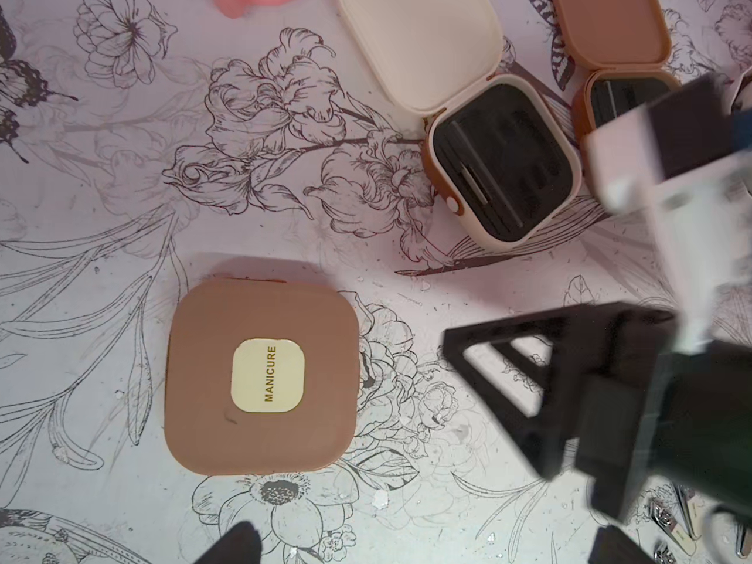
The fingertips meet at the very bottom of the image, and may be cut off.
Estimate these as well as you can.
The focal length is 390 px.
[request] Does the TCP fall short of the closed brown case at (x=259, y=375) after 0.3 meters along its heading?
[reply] no
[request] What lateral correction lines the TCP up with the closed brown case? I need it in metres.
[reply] left: 0.102 meters
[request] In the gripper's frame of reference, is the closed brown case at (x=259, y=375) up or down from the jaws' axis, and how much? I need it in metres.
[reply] down: 0.045 meters
